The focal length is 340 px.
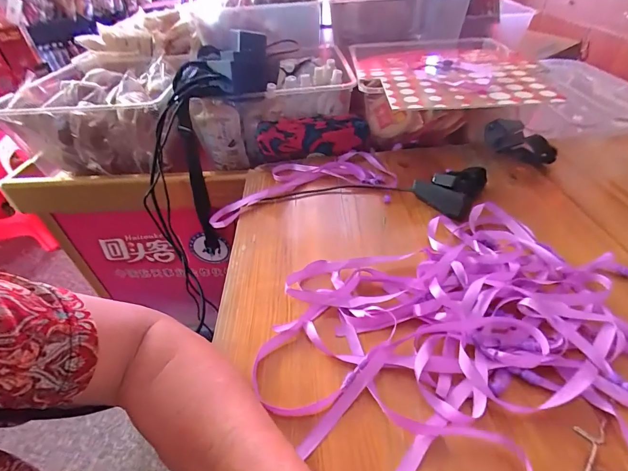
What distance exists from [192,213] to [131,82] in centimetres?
24.9

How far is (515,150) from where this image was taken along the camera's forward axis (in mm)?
515

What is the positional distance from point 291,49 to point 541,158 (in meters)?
0.47

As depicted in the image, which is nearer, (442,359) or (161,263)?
(442,359)

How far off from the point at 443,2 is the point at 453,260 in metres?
0.81

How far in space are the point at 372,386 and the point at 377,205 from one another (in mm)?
252

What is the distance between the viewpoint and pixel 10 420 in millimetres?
219

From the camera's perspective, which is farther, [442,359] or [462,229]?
[462,229]

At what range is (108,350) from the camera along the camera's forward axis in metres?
0.26

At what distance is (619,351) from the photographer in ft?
0.88

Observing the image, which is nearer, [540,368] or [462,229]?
[540,368]

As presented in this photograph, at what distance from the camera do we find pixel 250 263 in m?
0.40

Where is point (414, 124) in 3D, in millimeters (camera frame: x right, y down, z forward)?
(168, -184, 563)

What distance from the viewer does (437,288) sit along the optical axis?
0.999 ft

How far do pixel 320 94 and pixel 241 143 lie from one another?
0.543ft

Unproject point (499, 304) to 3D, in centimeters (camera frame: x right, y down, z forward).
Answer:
(16.3, 6.1, 29.7)

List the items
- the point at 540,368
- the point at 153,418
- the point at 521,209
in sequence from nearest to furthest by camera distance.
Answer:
1. the point at 153,418
2. the point at 540,368
3. the point at 521,209

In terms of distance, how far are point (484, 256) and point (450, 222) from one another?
6.9cm

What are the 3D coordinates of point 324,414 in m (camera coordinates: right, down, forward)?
(0.008, 0.137, 0.260)

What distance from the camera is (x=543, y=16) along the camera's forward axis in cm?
205.1

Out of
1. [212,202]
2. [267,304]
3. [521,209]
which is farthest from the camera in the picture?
[212,202]

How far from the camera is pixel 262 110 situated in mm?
589

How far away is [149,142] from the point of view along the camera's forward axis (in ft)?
1.98
